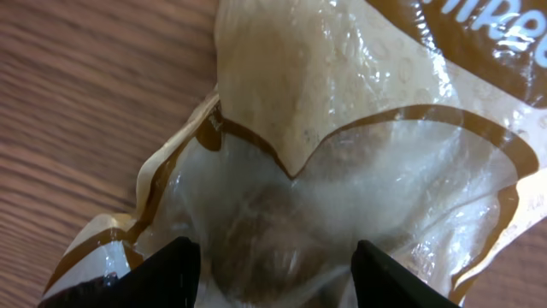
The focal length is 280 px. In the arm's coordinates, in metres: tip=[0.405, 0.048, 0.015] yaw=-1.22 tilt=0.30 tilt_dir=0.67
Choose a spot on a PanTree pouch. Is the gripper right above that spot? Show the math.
PanTree pouch: at (365, 135)
Where the gripper would land: (274, 238)
Error right in the picture ≈ 0.032 m
Error up in the picture ≈ 0.039 m
Picture right, in the arm's axes = (cos(yaw), sin(yaw)) = (cos(-1.22), sin(-1.22)) = (0.344, -0.939)
Picture up, in the arm's axes = (-sin(yaw), cos(yaw)) = (0.939, 0.344)
Move = error right * picture right + error up * picture up = 0.032 * (0.344, -0.939) + 0.039 * (0.939, 0.344) = (0.048, -0.017) m
Goal = tip + move = (0.405, 0.048) + (0.048, -0.017) = (0.453, 0.031) m
Distance to move = sqrt(0.048^2 + (-0.017)^2) = 0.051 m
Lined up (within 0.02 m)? 0.051 >= 0.02, so no
